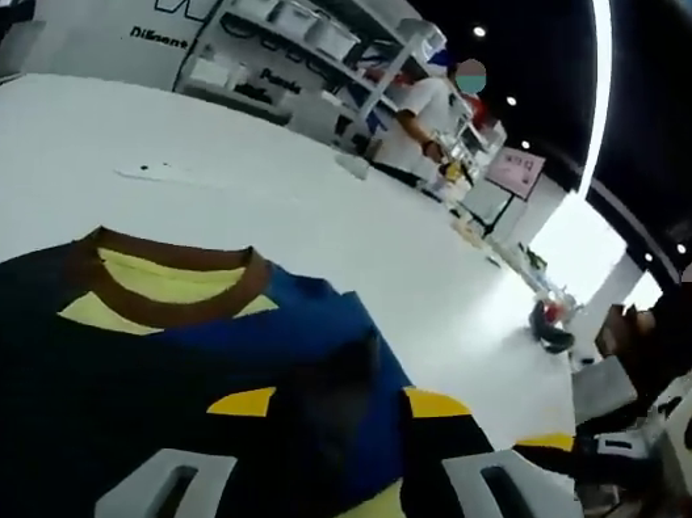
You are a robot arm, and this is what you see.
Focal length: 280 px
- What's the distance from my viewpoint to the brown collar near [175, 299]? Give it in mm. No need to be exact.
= 142
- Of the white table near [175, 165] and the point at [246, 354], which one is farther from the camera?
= white table near [175, 165]
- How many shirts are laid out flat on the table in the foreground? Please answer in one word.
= One
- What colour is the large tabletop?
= The large tabletop is white.
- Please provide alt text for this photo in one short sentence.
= A shirt lies on a large table in a room with shelves and a person standing in the background.
